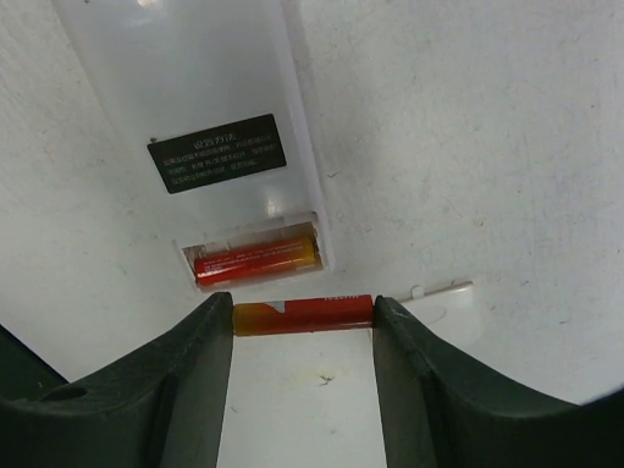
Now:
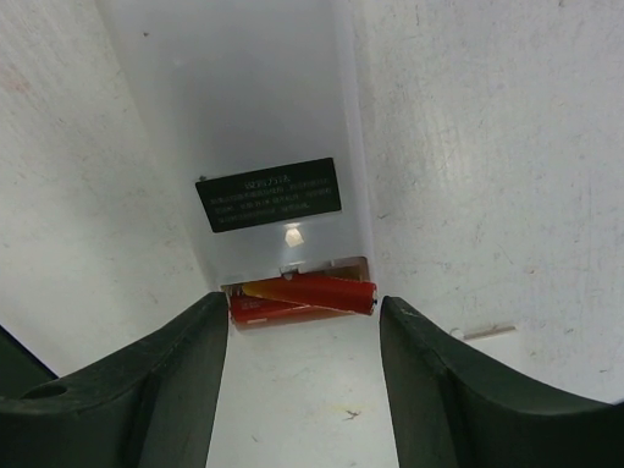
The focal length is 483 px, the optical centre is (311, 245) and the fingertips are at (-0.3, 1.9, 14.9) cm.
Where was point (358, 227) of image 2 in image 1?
[305, 183]
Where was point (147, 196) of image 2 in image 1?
[106, 166]
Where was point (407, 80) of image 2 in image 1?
[340, 39]
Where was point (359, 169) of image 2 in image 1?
[300, 124]
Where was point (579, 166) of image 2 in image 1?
[512, 117]
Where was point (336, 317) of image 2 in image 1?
[297, 276]
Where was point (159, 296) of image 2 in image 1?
[127, 266]
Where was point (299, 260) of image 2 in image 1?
[254, 219]
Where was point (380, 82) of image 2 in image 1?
[315, 43]
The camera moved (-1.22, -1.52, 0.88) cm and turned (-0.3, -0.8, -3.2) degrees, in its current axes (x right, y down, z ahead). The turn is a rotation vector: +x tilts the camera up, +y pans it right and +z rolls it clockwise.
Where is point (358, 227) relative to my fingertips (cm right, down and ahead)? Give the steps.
Match in image 1: (305, 183)
Lens distortion: small
With the camera's turn undone = (305, 183) rotated by (0.3, 0.8, 3.2) degrees = (315, 180)
Parallax in y = 180 - 227 = -47 px
Pixels from centre = 180 - 245 = -65 px
Depth = (focal length * move down - pixels from centre * move ahead) / parallax = (483 * (-1.52) - (-65) * 0.88) / (-47) = (-734.16 - (-57.2)) / (-47) = -676.96 / (-47) = 14.4 cm
Right of the camera = (x - centre x) * depth / focal length = (358 - 311) * 14.4 / 483 = 1.4 cm
Down from the camera = (y - centre y) * depth / focal length = (227 - 245) * 14.4 / 483 = -0.5 cm
Offset = (right, down, depth) - fingertips = (1.4, -0.5, 14.4) - (-0.3, 1.9, 14.9) = (1.7, -2.4, -0.5) cm
Would closing now pinch that exact spot? no
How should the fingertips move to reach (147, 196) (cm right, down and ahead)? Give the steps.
Match in image 1: (106, 166)
Lens distortion: small
With the camera's turn undone = (106, 166) rotated by (0.3, 0.8, 3.2) degrees = (118, 153)
Parallax in y = 153 - 196 = -43 px
Pixels from centre = 153 - 245 = -92 px
Depth = (focal length * move down - pixels from centre * move ahead) / parallax = (483 * (-1.52) - (-92) * 0.88) / (-43) = (-734.16 - (-80.96)) / (-43) = -653.2 / (-43) = 15.2 cm
Right of the camera = (x - centre x) * depth / focal length = (147 - 311) * 15.2 / 483 = -5.2 cm
Down from the camera = (y - centre y) * depth / focal length = (196 - 245) * 15.2 / 483 = -1.5 cm
Offset = (right, down, depth) - fingertips = (-5.2, -1.5, 15.2) - (-0.3, 1.9, 14.9) = (-4.9, -3.4, 0.3) cm
Would closing now pinch that exact spot? no
